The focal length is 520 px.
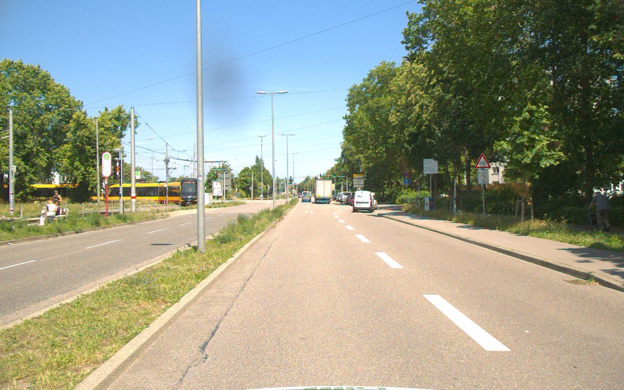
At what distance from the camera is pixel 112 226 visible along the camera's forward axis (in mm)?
27491

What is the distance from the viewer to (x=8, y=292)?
8683 millimetres

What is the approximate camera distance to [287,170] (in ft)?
221

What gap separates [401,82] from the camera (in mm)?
54907

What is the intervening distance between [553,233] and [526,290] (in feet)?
32.0

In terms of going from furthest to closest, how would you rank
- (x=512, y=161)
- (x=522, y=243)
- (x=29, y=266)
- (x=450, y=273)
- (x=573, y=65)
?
(x=573, y=65), (x=512, y=161), (x=522, y=243), (x=29, y=266), (x=450, y=273)

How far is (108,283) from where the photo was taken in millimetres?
9185

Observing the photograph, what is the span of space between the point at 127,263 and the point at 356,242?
7.28 metres

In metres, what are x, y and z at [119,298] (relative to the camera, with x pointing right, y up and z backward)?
(-2.74, -1.41, -7.29)

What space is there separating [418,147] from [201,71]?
3028cm

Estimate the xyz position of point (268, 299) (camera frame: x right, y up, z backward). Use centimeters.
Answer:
(-72, -151, -771)

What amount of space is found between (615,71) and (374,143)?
5173 cm

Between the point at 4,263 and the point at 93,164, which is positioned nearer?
the point at 4,263

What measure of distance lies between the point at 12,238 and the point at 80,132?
170ft

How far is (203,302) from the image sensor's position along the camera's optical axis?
7.44 m

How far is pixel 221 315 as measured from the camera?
673 cm

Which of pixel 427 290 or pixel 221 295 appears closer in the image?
pixel 221 295

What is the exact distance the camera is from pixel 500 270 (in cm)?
1115

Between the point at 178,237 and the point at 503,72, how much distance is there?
18.2m

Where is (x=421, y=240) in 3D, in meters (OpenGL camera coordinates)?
(3.62, -1.60, -18.21)

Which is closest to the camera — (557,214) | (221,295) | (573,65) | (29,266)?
(221,295)

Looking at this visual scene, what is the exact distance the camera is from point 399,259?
1280 cm

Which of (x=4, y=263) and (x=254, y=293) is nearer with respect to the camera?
(x=254, y=293)
